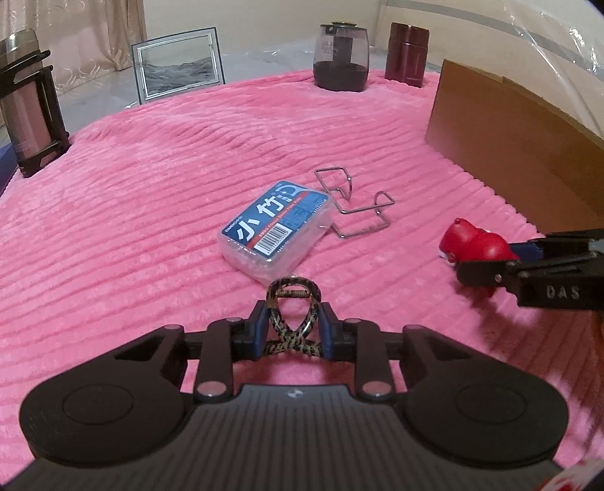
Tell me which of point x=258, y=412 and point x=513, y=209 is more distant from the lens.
Point x=513, y=209
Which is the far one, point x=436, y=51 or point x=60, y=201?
Point x=436, y=51
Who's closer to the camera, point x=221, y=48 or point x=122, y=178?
Point x=122, y=178
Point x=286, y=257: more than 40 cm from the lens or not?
No
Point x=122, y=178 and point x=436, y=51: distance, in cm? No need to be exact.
145 cm
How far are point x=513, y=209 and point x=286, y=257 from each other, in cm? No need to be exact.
27 cm
